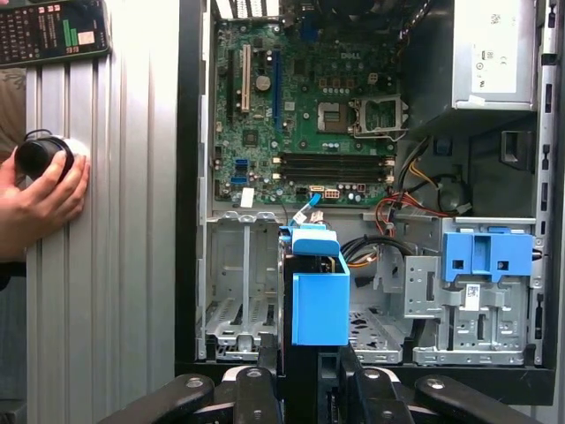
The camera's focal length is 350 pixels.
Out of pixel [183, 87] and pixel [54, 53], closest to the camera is pixel [183, 87].
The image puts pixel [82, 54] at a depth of 47 cm.
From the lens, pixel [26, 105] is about 53 cm away.
